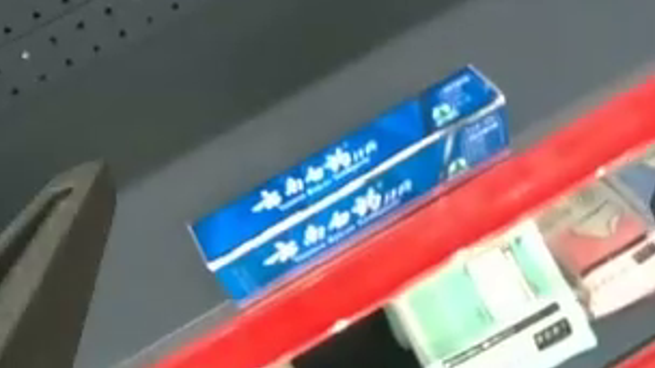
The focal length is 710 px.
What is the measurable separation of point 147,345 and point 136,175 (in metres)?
0.137

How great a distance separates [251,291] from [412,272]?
0.315 feet

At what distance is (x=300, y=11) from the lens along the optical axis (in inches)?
21.77

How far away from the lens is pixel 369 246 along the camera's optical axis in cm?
39.3

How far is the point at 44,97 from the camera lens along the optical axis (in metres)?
0.566

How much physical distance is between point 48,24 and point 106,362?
0.292 meters

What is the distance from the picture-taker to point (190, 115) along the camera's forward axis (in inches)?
20.08

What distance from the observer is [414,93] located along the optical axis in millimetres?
456

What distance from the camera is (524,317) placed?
28.24 inches

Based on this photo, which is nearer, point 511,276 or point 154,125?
point 154,125

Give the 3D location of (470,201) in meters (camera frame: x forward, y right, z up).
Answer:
(0.406, 0.082, -0.010)

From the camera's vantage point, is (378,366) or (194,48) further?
(378,366)

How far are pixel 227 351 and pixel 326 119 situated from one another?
0.164m

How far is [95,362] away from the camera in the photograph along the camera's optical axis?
1.294 ft

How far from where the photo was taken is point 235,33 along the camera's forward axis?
0.560m

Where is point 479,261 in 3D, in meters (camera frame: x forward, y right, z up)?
(0.720, 0.154, -0.080)

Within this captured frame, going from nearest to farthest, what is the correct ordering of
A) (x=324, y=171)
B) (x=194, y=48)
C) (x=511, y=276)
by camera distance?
(x=324, y=171)
(x=194, y=48)
(x=511, y=276)

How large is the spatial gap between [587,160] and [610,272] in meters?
0.374

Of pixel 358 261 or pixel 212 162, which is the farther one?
pixel 212 162

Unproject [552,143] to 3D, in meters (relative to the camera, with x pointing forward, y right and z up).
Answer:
(0.407, 0.129, 0.023)

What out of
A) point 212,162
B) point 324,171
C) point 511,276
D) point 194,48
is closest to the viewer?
point 324,171

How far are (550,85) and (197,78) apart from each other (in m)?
0.256

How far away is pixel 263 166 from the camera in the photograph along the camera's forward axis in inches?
17.99
